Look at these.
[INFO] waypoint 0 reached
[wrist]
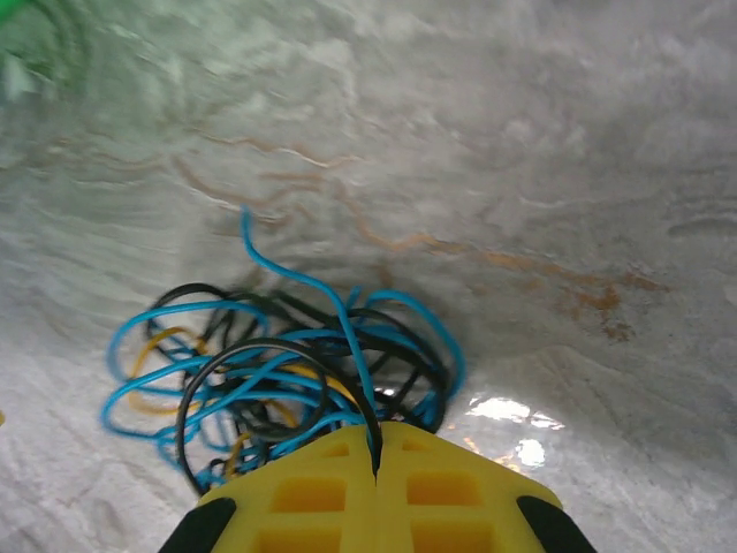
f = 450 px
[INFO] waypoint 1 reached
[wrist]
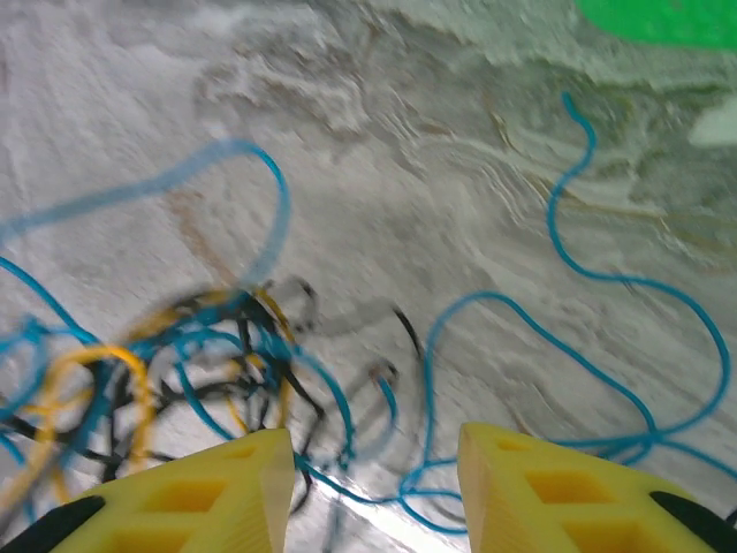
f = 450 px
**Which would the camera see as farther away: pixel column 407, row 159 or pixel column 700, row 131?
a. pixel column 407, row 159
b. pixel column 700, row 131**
a

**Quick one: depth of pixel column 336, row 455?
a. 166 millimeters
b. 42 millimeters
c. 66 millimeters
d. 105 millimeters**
a

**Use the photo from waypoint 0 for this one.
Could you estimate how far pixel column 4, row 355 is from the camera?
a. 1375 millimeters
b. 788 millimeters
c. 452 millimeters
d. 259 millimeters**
d

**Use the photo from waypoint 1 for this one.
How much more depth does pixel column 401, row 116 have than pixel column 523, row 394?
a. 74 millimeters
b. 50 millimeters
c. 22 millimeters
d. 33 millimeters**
d

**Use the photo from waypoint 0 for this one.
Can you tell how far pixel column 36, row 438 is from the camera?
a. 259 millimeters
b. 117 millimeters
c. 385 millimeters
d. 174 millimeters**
a

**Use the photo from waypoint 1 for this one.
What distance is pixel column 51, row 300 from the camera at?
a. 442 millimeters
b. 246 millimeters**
b

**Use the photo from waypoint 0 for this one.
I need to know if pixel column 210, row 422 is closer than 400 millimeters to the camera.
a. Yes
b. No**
a

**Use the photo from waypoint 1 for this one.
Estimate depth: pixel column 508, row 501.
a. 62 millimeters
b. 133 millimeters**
a

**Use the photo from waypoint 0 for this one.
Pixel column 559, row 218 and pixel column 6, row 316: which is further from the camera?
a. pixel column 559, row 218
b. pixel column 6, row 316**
b

